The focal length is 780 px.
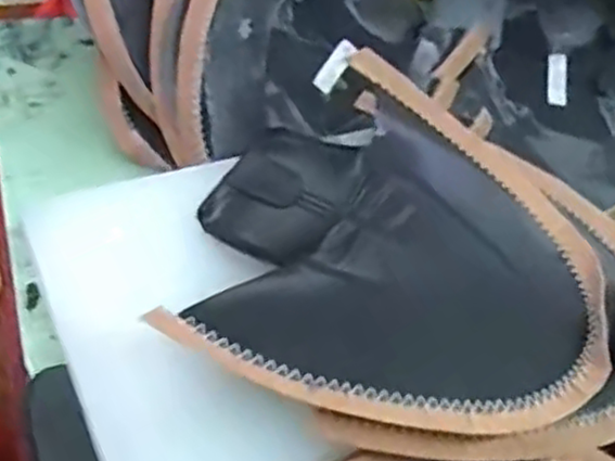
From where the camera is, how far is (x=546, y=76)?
0.640 m

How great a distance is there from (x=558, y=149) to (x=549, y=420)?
29.0 cm

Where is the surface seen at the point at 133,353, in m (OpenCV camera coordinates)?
(-0.087, 0.062, 0.394)

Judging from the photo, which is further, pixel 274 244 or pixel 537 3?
pixel 537 3

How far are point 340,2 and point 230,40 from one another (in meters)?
0.095

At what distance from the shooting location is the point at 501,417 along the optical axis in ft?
1.239

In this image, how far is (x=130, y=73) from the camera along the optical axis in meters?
0.537

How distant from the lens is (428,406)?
0.370 metres

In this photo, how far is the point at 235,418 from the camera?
35.7 centimetres

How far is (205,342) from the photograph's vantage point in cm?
36.7

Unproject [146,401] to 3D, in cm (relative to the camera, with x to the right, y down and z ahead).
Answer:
(-7.6, 8.1, 37.0)

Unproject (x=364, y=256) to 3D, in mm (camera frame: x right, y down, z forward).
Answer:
(31, 14, 425)

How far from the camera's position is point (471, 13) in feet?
2.316

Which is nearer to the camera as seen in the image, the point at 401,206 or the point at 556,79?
the point at 401,206

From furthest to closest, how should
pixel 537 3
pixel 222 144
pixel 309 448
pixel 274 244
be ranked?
pixel 537 3, pixel 222 144, pixel 274 244, pixel 309 448

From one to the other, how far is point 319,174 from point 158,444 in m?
0.181

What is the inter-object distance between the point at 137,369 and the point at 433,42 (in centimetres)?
38.4

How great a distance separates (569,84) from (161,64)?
329 millimetres

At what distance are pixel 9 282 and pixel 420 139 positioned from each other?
26.6 centimetres

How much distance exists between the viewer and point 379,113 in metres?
0.485

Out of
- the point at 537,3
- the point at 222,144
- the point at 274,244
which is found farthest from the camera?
the point at 537,3

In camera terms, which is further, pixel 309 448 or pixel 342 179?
pixel 342 179

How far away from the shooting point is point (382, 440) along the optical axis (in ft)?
1.224
